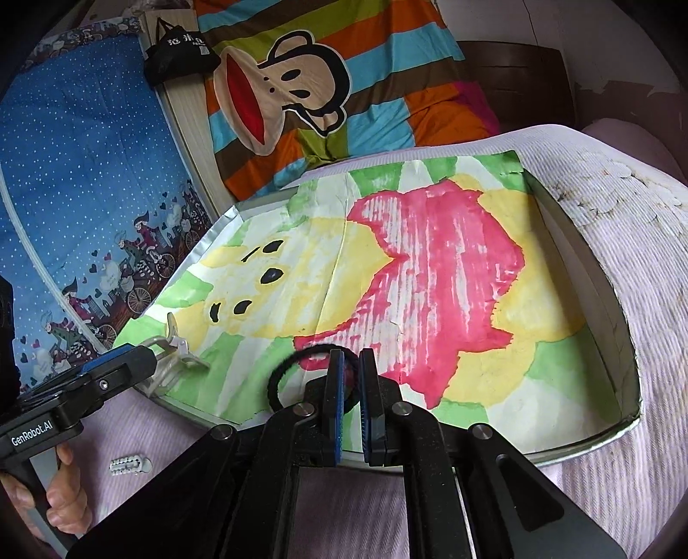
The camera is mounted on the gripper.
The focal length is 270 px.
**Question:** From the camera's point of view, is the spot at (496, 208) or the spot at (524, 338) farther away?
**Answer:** The spot at (496, 208)

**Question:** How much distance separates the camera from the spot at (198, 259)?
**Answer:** 10.4 in

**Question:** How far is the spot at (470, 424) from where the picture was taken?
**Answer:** 4.3 in

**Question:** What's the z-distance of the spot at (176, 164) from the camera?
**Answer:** 33.7 in

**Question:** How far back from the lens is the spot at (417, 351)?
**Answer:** 5.7 in

